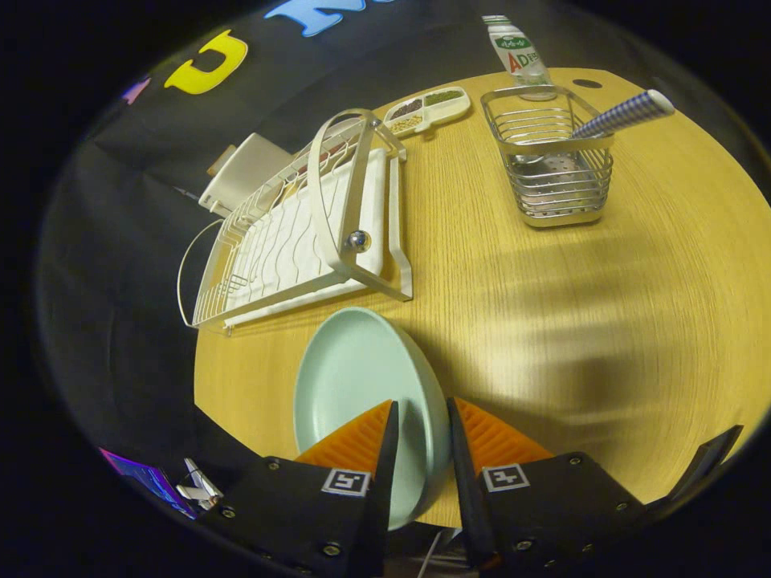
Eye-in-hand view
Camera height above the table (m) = 0.183
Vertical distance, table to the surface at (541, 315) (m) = 0.000
